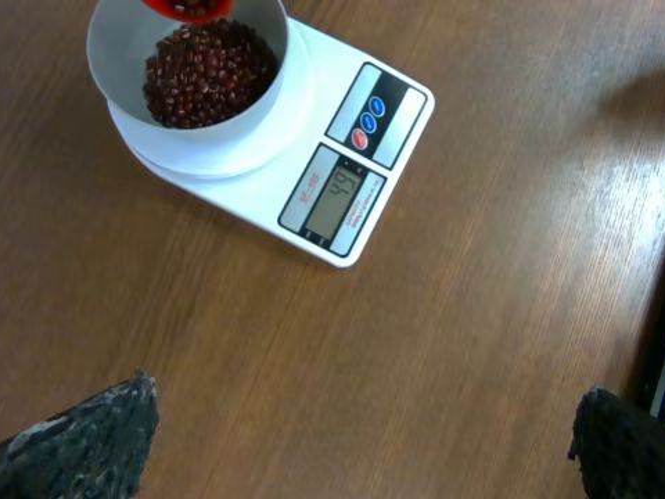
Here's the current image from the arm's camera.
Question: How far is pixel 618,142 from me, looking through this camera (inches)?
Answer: 13.4

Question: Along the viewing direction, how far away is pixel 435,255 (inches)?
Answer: 13.1

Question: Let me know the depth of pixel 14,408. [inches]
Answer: 13.0

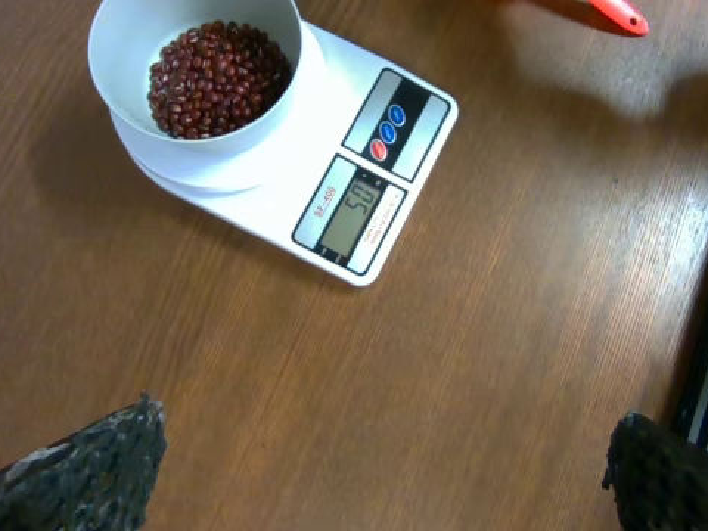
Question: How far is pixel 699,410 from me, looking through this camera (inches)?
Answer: 11.6

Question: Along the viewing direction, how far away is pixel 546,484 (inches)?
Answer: 12.1

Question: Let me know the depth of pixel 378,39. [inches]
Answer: 14.5

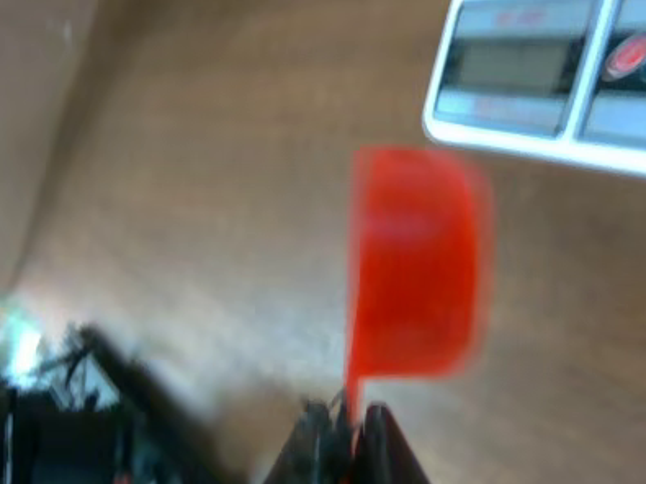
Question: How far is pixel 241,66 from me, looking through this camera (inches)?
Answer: 17.1

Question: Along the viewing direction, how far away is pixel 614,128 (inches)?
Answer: 7.1

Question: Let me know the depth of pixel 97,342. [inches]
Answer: 20.5

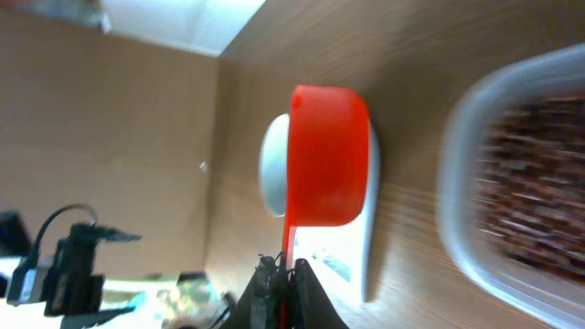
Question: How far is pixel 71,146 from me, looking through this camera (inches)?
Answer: 37.0

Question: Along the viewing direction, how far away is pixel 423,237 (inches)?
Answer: 10.6

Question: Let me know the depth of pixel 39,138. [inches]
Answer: 35.5

